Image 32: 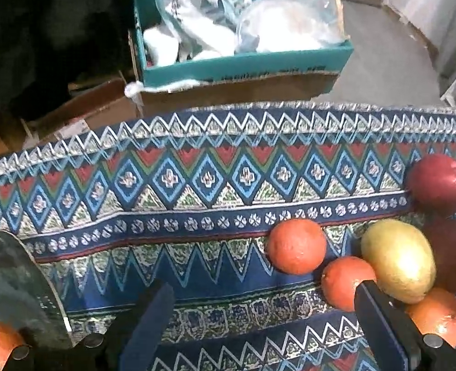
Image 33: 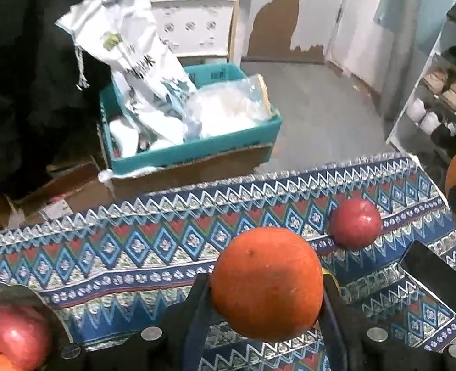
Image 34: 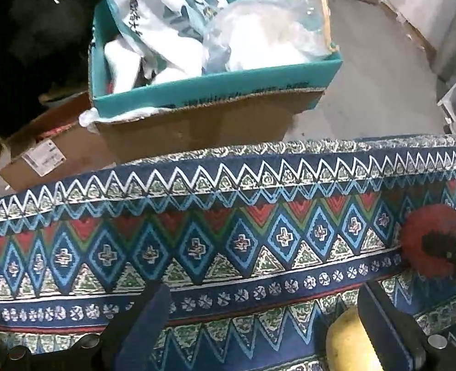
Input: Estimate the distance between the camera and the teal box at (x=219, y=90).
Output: 349 mm
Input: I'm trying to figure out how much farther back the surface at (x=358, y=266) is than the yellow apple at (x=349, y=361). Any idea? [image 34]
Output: 78 mm
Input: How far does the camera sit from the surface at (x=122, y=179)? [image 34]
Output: 217 mm
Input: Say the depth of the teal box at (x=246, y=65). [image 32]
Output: 388 mm
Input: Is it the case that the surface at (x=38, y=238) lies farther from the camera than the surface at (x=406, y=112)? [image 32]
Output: nope
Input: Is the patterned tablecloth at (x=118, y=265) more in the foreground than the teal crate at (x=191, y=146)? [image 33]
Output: yep
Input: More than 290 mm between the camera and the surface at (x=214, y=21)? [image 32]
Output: yep
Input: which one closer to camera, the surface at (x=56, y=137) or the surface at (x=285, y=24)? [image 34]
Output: the surface at (x=285, y=24)
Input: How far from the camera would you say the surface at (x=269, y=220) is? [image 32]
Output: 247 mm
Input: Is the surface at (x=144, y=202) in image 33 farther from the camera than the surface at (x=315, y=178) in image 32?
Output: yep
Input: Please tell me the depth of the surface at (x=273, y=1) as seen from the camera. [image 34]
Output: 318 mm
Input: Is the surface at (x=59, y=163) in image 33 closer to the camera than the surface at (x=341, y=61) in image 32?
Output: nope
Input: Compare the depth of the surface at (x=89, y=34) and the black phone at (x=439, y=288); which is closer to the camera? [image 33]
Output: the black phone at (x=439, y=288)
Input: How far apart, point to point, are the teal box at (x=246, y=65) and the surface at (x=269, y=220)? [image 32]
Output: 251 mm
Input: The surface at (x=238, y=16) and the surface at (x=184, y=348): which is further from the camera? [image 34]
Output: the surface at (x=238, y=16)
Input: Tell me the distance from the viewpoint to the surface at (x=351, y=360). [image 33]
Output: 60 mm
